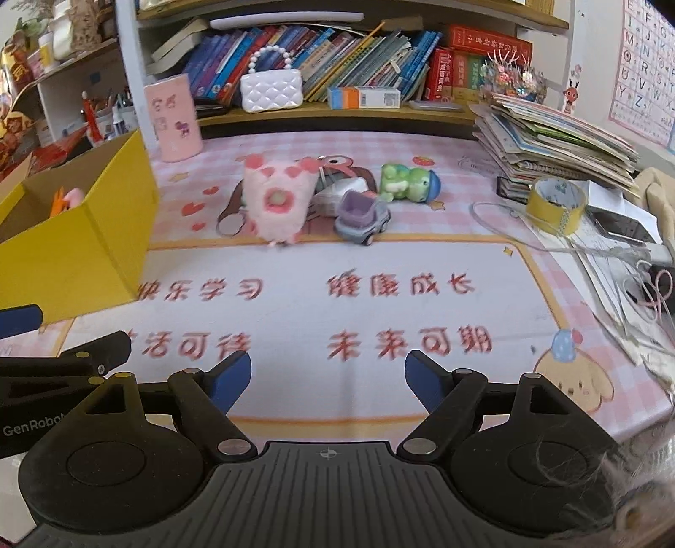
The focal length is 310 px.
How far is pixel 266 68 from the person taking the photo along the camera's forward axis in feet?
1.756

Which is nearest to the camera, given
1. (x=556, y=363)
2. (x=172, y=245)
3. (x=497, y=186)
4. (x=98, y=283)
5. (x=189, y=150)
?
(x=556, y=363)

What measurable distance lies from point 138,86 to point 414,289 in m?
0.677

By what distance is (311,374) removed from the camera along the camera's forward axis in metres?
0.222

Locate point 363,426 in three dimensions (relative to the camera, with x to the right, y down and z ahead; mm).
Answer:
(24, 97, 193)

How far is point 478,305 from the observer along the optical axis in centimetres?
26.1

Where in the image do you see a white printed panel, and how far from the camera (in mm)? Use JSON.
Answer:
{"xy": [295, 261], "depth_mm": 307}

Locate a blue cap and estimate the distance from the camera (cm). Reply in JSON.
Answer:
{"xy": [434, 187], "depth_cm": 35.4}

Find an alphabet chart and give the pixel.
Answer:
(646, 63)

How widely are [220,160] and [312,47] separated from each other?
0.314 metres

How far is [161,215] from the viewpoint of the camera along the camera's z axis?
0.383 metres

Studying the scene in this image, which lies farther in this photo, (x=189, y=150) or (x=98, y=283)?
(x=189, y=150)

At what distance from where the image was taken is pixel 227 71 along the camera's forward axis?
55.6 centimetres

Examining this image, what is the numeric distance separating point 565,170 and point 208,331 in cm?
54.5

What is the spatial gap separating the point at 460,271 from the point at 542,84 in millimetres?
594

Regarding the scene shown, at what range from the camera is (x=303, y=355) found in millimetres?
233

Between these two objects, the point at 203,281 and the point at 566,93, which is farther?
the point at 566,93

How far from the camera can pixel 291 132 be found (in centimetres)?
57.0

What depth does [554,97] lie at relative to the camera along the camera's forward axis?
18.78 inches

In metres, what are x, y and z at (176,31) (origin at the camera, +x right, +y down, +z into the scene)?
(-0.356, -0.588, 0.503)
